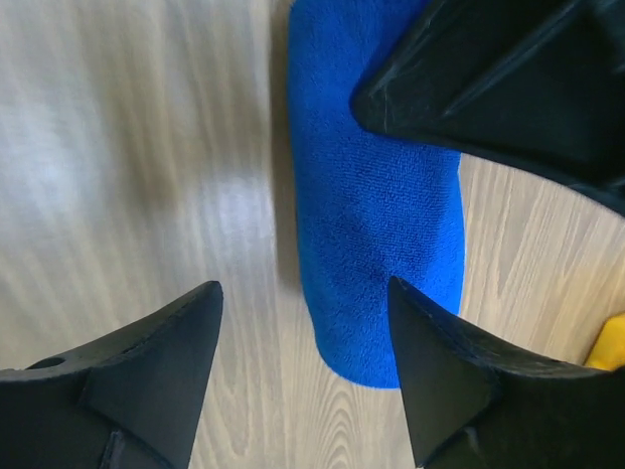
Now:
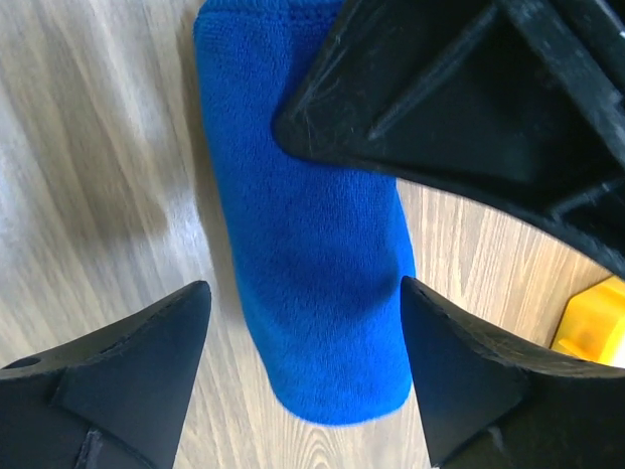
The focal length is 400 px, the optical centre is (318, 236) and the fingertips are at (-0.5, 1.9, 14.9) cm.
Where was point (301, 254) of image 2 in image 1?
[366, 220]
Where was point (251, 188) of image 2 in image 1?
[326, 156]
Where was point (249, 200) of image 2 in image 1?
[323, 167]
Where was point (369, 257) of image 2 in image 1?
[428, 228]
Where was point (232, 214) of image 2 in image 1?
[305, 179]
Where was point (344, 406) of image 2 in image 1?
[387, 369]
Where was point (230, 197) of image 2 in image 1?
[305, 163]
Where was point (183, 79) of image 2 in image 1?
[272, 54]
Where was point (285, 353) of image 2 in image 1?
[337, 313]
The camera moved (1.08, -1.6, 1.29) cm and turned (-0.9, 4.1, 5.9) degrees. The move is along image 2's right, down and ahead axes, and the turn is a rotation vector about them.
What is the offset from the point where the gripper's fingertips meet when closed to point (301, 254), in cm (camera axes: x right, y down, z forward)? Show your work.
Same point in image 1: (366, 220)
Lens distortion: small
With the camera's turn undone = (366, 220) rotated by (0.9, -4.1, -5.9) degrees = (335, 210)
Disparity in y = 210 − 254 = -44 px
Pixels from centre = 210 − 236 = -26 px
Depth = (focal length × move down − pixels from centre × move ahead) / disparity = (400 × (-1.6) − (-26) × 1.29) / (-44) = (-640 − (-33.54)) / (-44) = -606.46 / (-44) = 13.8 cm
Right of the camera = (x − centre x) × depth / focal length = (301 − 318) × 13.8 / 400 = -0.6 cm
Down from the camera = (y − centre y) × depth / focal length = (254 − 236) × 13.8 / 400 = 0.6 cm
Offset = (right, down, depth) − fingertips = (-0.6, 0.6, 13.8) − (-0.5, 1.9, 14.9) = (-0.1, -1.3, -1.1) cm
Is that point where the fingertips would close? maybe
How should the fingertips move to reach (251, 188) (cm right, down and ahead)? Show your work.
Same point in image 1: (326, 156)
Lens distortion: small
With the camera's turn undone = (326, 156) rotated by (0.9, -4.1, -5.9) degrees = (289, 150)
Disparity in x = 289 − 251 = 38 px
Pixels from centre = 289 − 318 = -29 px
Depth = (focal length × move right − pixels from centre × move ahead) / disparity = (400 × 1.08 − (-29) × 1.29) / 38 = (432 − (-37.41)) / 38 = 469.41 / 38 = 12.4 cm
Right of the camera = (x − centre x) × depth / focal length = (251 − 318) × 12.4 / 400 = -2.1 cm
Down from the camera = (y − centre y) × depth / focal length = (188 − 236) × 12.4 / 400 = -1.5 cm
Offset = (right, down, depth) − fingertips = (-2.1, -1.5, 12.4) − (-0.5, 1.9, 14.9) = (-1.6, -3.4, -2.5) cm
Is that point where the fingertips would close? no
